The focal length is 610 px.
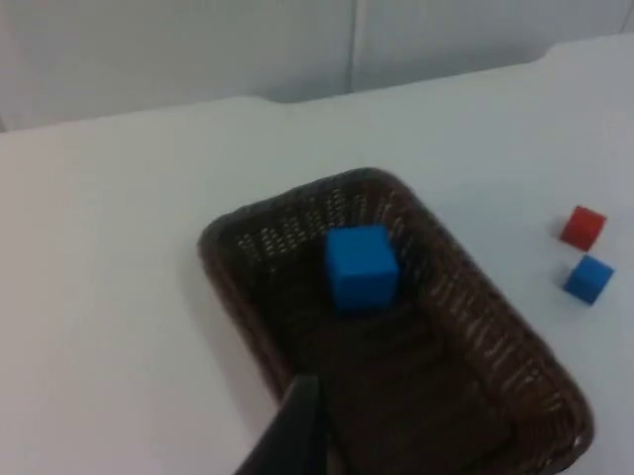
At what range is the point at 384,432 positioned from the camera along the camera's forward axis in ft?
1.489

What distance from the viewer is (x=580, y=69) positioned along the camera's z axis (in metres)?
0.788

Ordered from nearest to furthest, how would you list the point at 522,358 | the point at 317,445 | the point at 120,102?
the point at 317,445
the point at 522,358
the point at 120,102

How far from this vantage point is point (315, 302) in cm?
52.3

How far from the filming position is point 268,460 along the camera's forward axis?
113mm

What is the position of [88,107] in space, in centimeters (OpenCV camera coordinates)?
(-25.2, -15.3, 66.4)

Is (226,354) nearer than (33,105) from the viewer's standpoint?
Yes

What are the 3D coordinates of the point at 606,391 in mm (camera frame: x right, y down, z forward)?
(231, 116, 496)

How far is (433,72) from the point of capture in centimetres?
79.2

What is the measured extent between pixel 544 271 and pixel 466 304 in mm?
130

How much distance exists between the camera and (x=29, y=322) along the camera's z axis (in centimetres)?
51.0

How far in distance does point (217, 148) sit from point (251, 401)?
29.7cm

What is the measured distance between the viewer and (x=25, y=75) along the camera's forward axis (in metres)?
0.612

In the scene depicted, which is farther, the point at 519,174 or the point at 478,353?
the point at 519,174

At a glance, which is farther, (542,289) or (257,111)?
(257,111)

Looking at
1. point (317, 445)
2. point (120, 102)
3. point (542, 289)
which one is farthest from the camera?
point (120, 102)

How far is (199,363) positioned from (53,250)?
0.602ft

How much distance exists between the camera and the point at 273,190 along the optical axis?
0.622 meters

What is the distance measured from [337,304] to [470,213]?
19.5cm

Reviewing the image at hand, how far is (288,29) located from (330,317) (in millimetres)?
338

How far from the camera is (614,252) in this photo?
1.942ft

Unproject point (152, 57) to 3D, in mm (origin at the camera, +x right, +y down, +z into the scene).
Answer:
(-177, -200, 641)

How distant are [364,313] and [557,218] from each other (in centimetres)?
24.1
